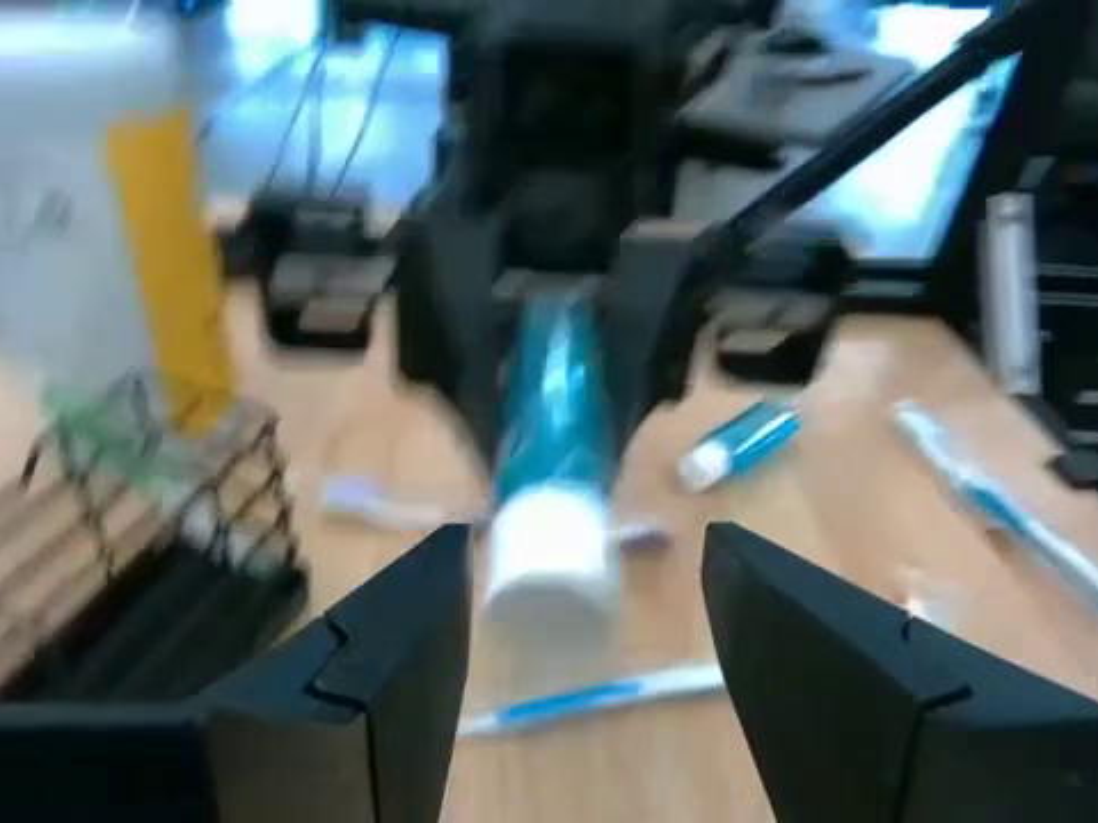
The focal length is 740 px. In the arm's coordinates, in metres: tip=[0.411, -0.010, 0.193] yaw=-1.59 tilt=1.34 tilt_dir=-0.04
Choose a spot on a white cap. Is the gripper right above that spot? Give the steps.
White cap: pixel (545, 561)
Spot straight below the gripper: (583, 555)
Gap right in the picture: about -0.005 m
Gap up in the picture: about -0.001 m
Picture right, in the arm's axes = (cos(yaw), sin(yaw)) = (cos(-1.59), sin(-1.59)) = (-0.019, -1.000)
Picture up, in the arm's axes = (-sin(yaw), cos(yaw)) = (1.000, -0.019)
Move = gap right * picture right + gap up * picture up = -0.005 * (-0.019, -1.000) + (-0.001) * (1.000, -0.019) = (-0.001, 0.005) m
Target = tip + move = (0.411, -0.010) + (-0.001, 0.005) = (0.410, -0.005) m
Length of the move = sqrt((-0.001)^2 + 0.005^2) = 0.005 m
Lined up (within 0.02 m)? 0.005 < 0.02, so yes
